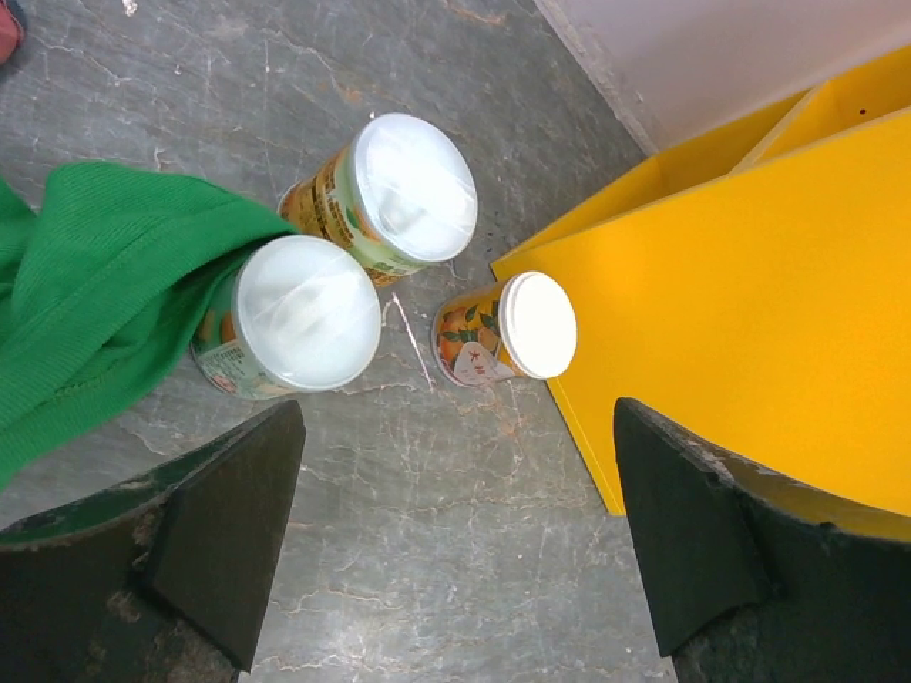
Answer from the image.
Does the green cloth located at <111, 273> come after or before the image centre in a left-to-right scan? before
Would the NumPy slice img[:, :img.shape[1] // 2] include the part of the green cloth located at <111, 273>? yes
